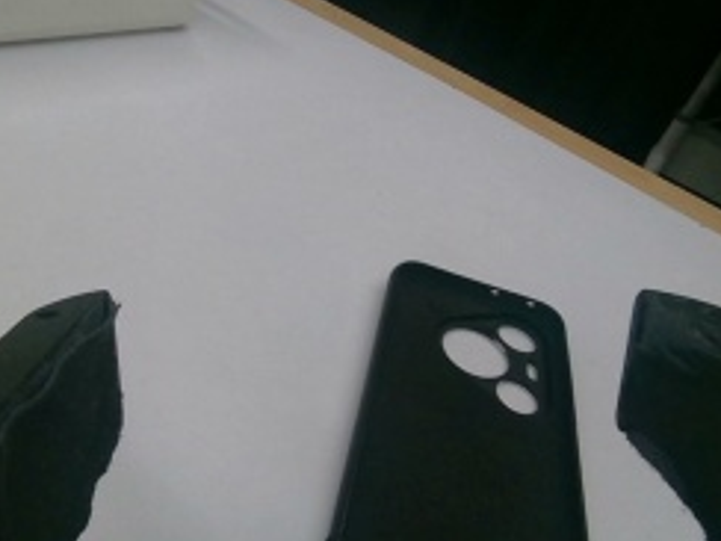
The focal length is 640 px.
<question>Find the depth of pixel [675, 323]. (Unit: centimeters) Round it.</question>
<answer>9 cm</answer>
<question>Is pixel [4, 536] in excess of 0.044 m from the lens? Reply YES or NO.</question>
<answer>YES</answer>
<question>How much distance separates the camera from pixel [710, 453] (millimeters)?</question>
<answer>83 mm</answer>
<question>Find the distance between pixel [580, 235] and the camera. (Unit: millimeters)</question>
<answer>374 mm</answer>
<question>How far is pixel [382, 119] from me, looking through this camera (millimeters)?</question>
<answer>420 mm</answer>
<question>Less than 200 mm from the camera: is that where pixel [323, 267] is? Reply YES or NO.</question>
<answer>NO</answer>
